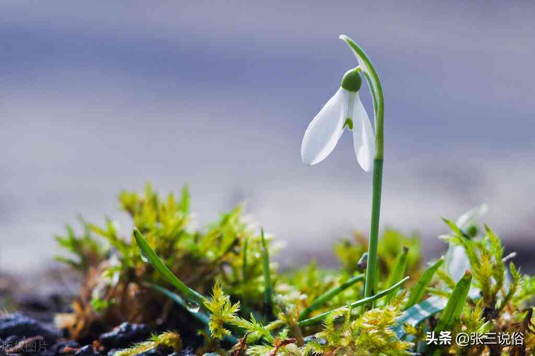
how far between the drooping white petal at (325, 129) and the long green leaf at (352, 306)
About 4.5 cm
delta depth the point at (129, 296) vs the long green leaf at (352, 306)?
About 6.7 cm
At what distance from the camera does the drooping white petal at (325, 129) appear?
About 19.9 cm
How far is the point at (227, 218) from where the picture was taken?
About 26.6 cm
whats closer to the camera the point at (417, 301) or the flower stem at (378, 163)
The flower stem at (378, 163)
